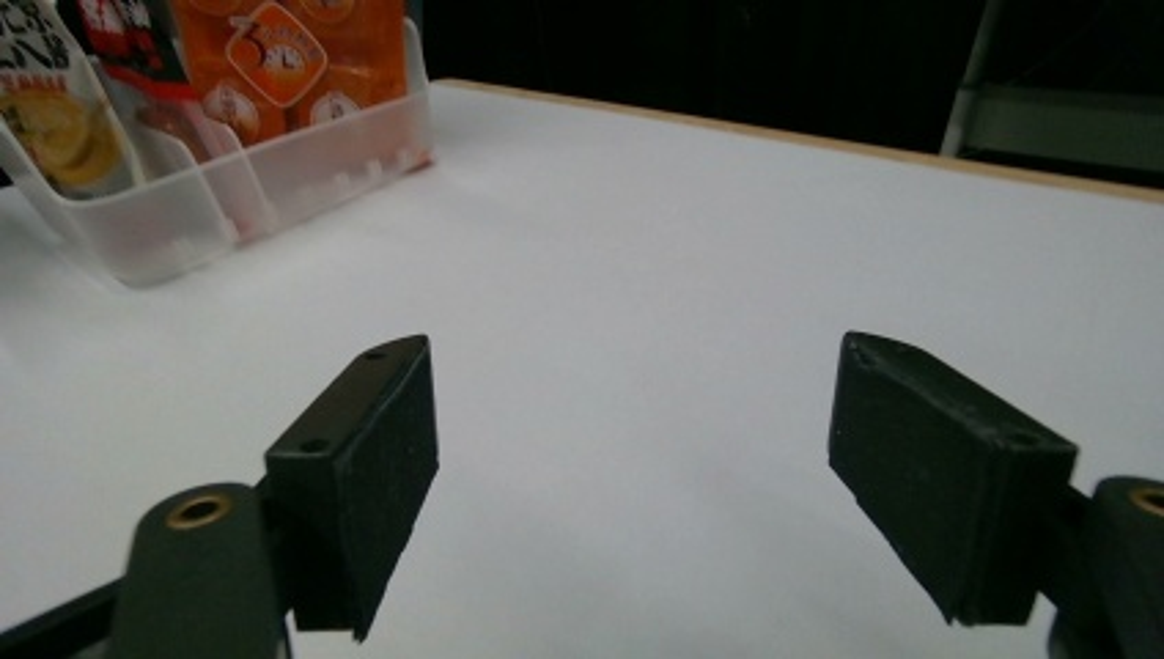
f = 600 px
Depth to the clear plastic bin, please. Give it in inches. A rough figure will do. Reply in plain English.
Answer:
The depth is 12 inches.
